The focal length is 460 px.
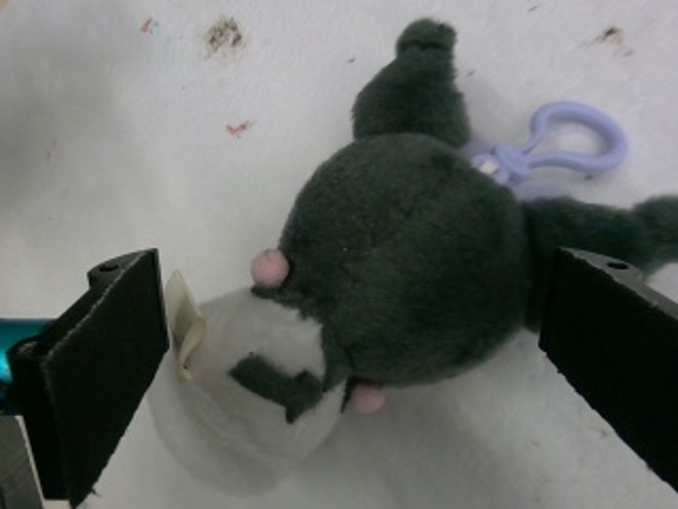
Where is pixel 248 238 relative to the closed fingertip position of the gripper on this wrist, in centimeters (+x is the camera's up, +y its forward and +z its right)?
(1.2, 5.8, -3.4)

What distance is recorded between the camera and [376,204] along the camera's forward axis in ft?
0.33

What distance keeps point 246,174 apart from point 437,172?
98mm

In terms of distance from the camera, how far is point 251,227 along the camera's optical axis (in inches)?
6.76

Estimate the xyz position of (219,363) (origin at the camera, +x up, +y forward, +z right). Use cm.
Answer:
(-2.4, 9.8, -2.6)

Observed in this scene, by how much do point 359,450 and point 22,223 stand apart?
195mm

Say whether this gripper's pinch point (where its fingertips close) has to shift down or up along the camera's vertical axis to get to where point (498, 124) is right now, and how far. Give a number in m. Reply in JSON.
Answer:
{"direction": "up", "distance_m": 0.049}

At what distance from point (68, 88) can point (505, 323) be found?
250mm

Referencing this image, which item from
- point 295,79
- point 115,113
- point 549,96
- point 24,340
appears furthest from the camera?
point 115,113

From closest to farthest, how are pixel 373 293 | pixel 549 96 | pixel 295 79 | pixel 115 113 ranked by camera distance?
pixel 373 293, pixel 549 96, pixel 295 79, pixel 115 113

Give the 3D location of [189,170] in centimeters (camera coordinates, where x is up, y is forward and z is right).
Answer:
(3.6, 19.1, -6.3)

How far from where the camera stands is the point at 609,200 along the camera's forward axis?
136 millimetres

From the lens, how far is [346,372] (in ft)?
0.34

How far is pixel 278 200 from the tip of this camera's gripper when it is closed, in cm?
6.9

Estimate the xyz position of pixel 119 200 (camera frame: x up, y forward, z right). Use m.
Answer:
(0.024, 0.199, -0.098)

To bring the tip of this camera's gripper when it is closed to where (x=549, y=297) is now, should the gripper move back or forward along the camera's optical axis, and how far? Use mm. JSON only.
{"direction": "back", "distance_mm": 18}

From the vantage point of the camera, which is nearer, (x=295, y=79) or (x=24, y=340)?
(x=24, y=340)

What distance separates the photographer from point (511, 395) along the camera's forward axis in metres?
0.13

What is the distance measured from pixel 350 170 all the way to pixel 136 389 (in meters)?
0.06

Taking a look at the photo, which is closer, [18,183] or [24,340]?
[24,340]

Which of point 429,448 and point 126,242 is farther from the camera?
point 126,242

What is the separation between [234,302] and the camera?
10.5 centimetres

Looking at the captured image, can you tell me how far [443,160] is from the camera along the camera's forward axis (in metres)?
0.10

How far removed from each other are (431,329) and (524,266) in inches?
0.98

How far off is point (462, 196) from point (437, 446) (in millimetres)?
71

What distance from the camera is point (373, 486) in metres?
0.13

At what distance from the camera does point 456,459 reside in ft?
0.41
